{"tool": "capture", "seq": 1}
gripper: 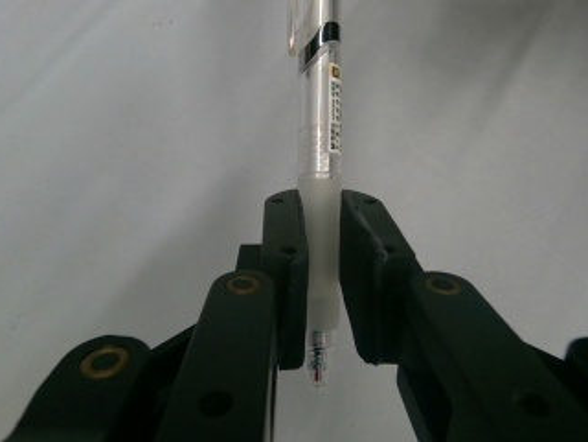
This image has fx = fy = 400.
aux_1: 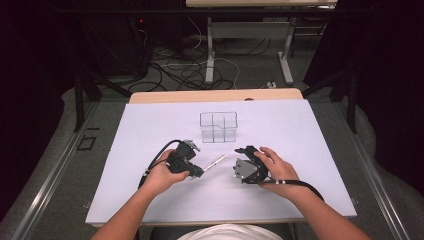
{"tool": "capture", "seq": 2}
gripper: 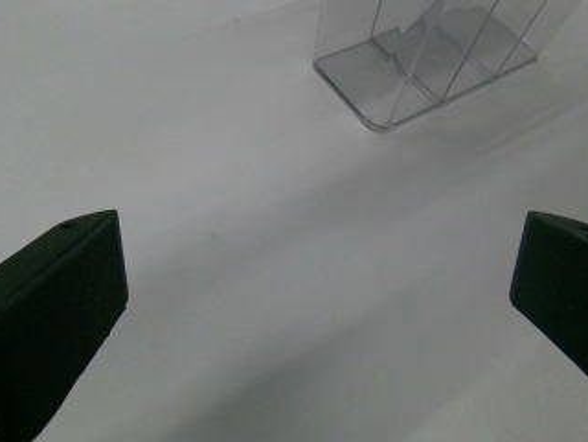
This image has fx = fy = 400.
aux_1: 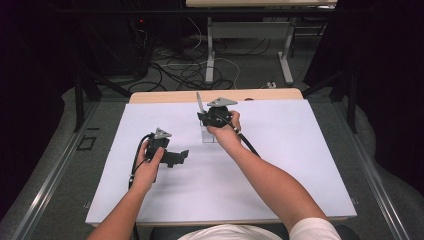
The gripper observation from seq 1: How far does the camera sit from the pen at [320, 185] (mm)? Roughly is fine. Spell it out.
Ninety-eight millimetres
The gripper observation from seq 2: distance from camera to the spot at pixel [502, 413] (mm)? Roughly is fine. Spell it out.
One hundred thirty-nine millimetres
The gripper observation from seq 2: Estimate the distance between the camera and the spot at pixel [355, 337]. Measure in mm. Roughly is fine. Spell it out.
One hundred forty-eight millimetres
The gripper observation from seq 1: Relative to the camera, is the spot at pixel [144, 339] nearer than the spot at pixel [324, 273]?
Nope
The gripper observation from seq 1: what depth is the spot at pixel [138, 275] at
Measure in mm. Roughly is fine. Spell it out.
One hundred thirty-one millimetres
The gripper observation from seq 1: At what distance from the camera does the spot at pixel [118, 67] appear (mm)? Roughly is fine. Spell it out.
One hundred forty millimetres
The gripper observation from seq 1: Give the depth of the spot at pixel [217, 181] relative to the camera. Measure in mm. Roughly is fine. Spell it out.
One hundred forty-two millimetres
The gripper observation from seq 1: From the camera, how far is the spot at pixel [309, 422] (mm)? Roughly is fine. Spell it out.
One hundred thirty-seven millimetres
